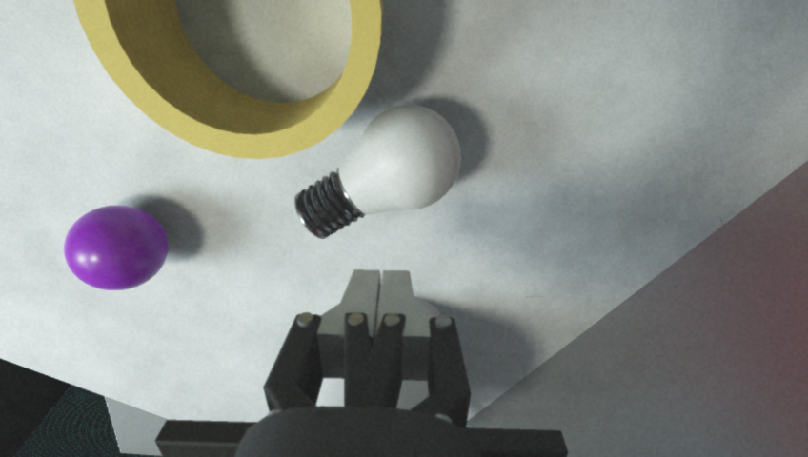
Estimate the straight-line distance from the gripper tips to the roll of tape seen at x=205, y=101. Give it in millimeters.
101 mm
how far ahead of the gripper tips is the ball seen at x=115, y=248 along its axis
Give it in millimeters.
32 mm
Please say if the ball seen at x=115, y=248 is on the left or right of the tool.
left
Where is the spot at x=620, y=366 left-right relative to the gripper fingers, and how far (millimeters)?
161 mm to the right
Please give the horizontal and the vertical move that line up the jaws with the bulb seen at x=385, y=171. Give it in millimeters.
0 mm to the right / 34 mm up
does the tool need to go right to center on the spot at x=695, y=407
yep
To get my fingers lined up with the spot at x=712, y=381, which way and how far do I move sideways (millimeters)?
234 mm to the right
